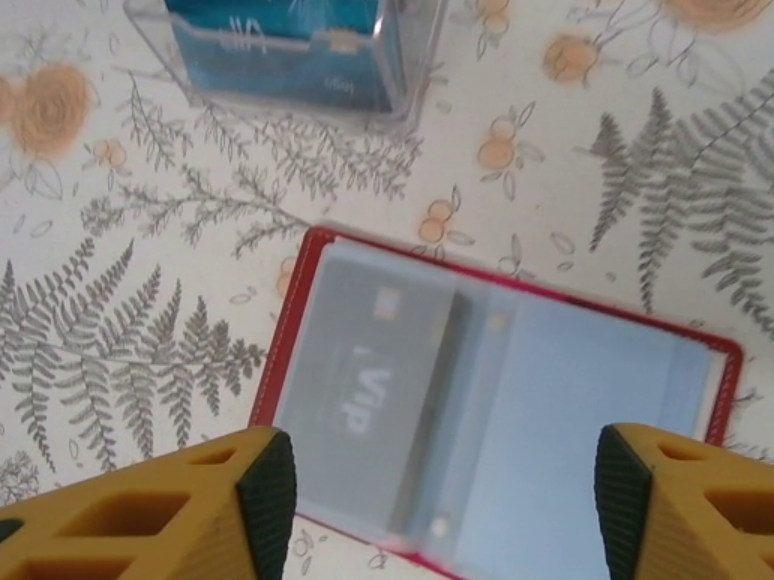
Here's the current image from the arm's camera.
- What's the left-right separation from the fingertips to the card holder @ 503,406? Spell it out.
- right by twenty millimetres
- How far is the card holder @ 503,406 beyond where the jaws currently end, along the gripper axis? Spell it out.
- eighty-five millimetres
